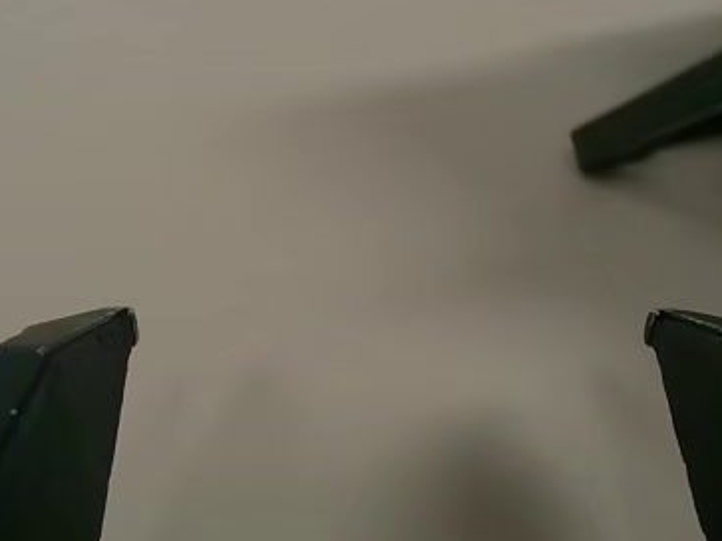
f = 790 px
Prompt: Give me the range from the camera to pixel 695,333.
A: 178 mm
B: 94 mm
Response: B

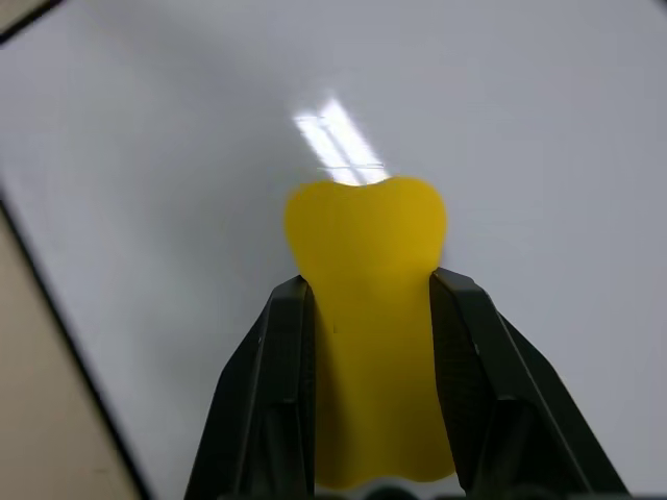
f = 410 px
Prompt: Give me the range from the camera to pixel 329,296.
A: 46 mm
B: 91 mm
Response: B

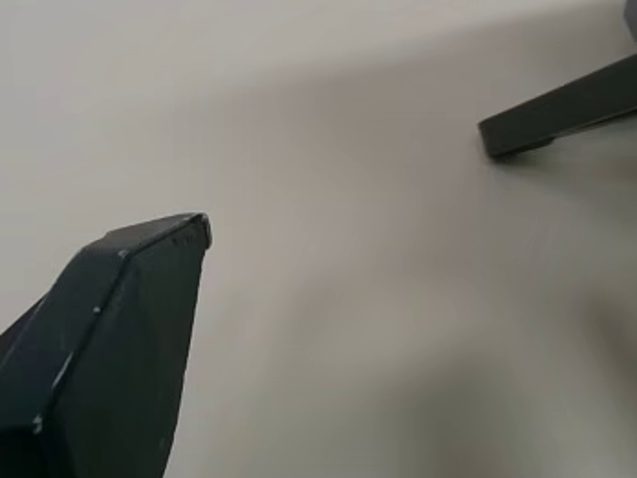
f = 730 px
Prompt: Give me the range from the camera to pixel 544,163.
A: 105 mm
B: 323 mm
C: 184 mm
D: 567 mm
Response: C

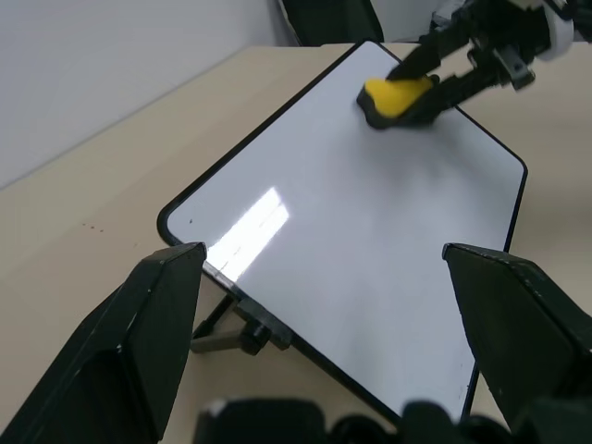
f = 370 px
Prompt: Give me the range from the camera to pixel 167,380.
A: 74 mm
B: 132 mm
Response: A

